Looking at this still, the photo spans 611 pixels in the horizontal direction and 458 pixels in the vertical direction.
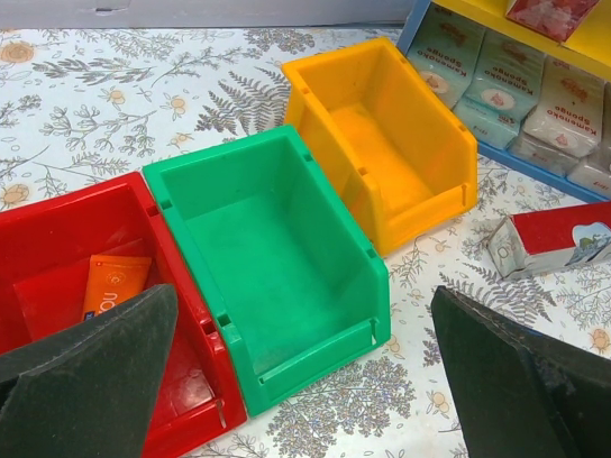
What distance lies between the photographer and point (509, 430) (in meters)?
0.093

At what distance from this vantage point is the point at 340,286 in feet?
1.163

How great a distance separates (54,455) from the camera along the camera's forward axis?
0.078 m

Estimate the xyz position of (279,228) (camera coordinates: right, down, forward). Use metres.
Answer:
(-0.023, 0.000, 0.390)

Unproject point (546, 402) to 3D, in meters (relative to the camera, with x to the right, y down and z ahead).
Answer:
(0.044, 0.032, 0.078)

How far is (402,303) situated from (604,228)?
8.25 inches

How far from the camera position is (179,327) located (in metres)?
0.328

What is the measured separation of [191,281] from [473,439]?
20.0cm

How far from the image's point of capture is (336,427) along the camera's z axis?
323 mm

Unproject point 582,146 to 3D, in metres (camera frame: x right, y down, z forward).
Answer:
(0.278, -0.083, 0.439)

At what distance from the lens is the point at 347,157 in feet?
1.143

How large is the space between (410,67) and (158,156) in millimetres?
247

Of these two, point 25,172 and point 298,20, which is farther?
point 298,20

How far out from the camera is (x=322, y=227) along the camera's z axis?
0.347 meters

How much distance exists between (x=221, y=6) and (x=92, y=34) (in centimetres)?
14.4

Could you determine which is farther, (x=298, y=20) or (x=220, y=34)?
(x=298, y=20)

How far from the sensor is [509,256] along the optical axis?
401mm

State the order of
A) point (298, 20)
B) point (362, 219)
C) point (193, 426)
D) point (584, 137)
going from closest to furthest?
point (193, 426) → point (362, 219) → point (584, 137) → point (298, 20)

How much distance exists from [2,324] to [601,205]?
503 mm

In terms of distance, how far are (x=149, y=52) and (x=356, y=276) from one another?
0.328 m

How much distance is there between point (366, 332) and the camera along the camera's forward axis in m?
0.321

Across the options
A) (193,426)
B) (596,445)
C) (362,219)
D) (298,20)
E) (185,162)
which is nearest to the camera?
(596,445)

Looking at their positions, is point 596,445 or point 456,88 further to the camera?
point 456,88
